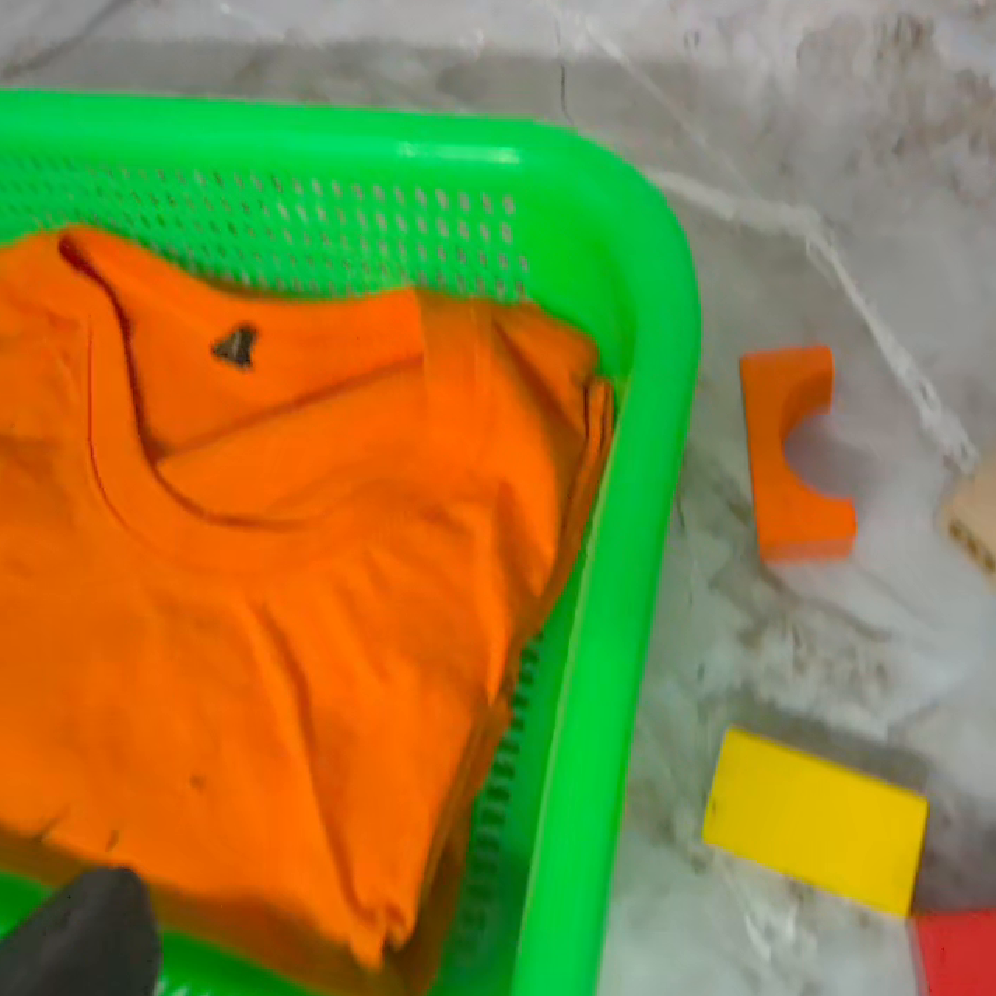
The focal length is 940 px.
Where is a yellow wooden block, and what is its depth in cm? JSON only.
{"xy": [805, 816], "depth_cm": 26.7}
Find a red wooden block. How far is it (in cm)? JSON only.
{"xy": [981, 950], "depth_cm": 23.5}
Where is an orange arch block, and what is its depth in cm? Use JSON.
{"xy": [805, 525], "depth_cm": 28.5}
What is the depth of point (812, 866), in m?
0.262
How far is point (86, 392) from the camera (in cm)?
33.2
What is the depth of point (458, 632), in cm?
27.4
